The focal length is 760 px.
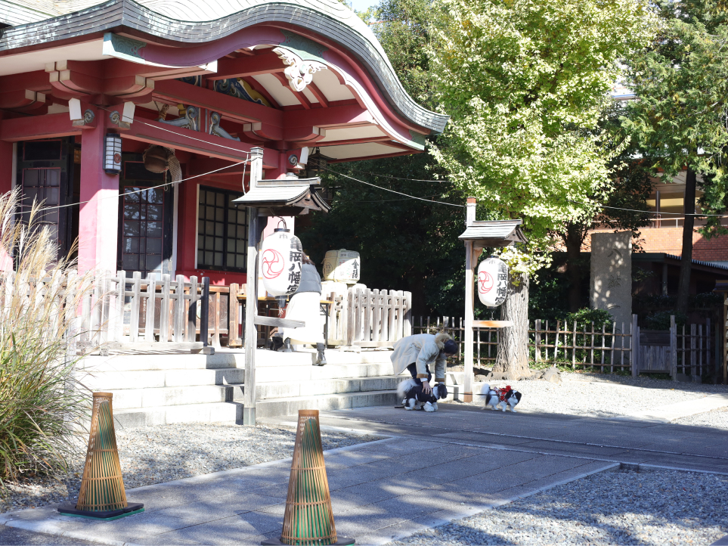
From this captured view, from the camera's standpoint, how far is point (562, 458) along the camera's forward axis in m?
6.82

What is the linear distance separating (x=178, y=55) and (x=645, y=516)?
7615mm

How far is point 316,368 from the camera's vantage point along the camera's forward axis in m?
10.5

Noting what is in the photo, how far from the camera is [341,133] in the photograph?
13607mm

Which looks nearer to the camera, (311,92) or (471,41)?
(311,92)

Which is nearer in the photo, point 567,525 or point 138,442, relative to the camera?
point 567,525

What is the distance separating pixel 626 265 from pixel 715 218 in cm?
242

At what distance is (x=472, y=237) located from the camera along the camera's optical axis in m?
11.5

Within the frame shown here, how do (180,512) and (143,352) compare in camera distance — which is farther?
(143,352)

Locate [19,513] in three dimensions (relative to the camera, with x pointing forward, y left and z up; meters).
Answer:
(4.69, 2.14, -1.49)

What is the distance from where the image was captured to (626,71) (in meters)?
18.7

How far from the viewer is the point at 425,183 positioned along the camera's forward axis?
20.7 metres

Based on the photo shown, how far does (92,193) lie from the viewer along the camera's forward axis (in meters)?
10.0

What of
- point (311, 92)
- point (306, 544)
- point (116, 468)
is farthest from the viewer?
point (311, 92)

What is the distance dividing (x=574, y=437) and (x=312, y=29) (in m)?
6.68

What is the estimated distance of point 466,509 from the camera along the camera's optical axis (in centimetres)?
498

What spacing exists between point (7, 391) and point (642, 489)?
4.52 m

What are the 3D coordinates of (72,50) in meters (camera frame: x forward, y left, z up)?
(9.19, 3.55, 2.71)

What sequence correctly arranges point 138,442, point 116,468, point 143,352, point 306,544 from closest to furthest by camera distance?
point 306,544, point 116,468, point 138,442, point 143,352

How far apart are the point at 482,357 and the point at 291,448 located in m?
14.1

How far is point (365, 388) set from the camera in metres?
11.1

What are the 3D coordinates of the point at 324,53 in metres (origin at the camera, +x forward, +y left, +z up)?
(11.50, 0.60, 3.33)

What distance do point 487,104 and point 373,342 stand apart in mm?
5946
